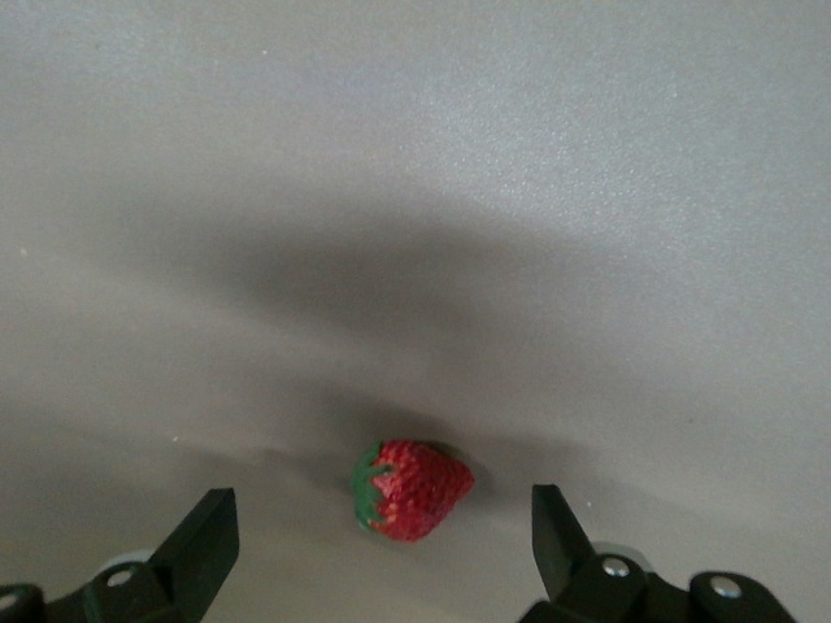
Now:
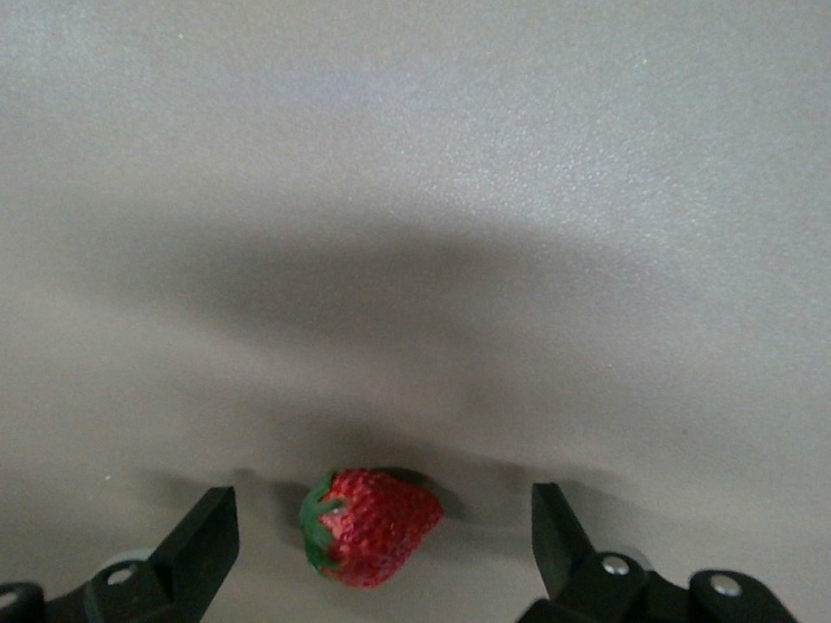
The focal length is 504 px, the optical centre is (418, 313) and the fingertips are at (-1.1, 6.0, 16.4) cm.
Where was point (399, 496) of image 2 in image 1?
[439, 465]
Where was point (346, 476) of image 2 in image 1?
[392, 446]
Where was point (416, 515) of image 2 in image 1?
[453, 482]
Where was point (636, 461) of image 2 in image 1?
[645, 444]
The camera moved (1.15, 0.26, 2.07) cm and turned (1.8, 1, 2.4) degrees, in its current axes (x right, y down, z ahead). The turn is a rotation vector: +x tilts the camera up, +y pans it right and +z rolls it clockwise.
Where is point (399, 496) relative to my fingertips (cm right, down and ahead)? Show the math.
Same point in image 1: (439, 465)
Lens distortion: small
With the camera's turn undone = (439, 465) rotated by (-1.8, -1, -2.4) degrees = (437, 481)
Shift in x = 437 - 399 = 38 px
Pixels from centre = 437 - 418 = 19 px
Depth = (focal length * move right - pixels from centre * move ahead) / shift = (504 * 1.15 - 19 * 2.07) / 38 = (579.6 - 39.33) / 38 = 540.27 / 38 = 14.2 cm
Right of the camera = (x - centre x) * depth / focal length = (399 - 418) * 14.2 / 504 = -0.5 cm
Down from the camera = (y - centre y) * depth / focal length = (496 - 313) * 14.2 / 504 = 5.2 cm
Offset = (right, down, depth) - fingertips = (-0.5, 5.2, 14.2) - (-1.1, 6.0, 16.4) = (0.6, -0.8, -2.2) cm
If I closed now, would that point be between the fingertips? maybe
